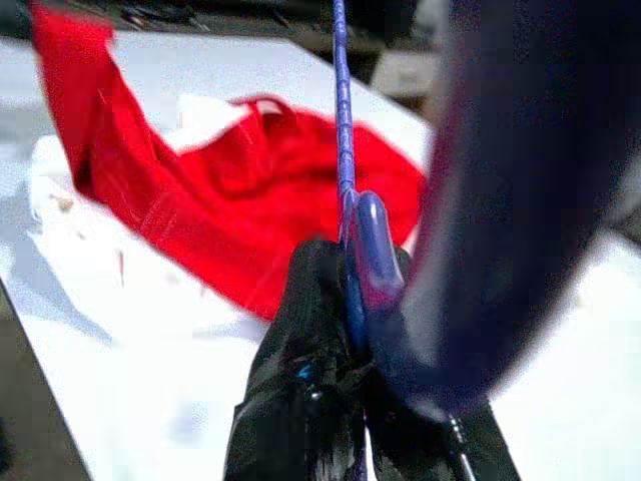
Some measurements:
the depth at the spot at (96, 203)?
About 0.298 metres

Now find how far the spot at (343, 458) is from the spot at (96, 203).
About 0.297 metres

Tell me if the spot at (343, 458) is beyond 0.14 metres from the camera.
No

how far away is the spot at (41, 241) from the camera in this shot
About 0.267 metres

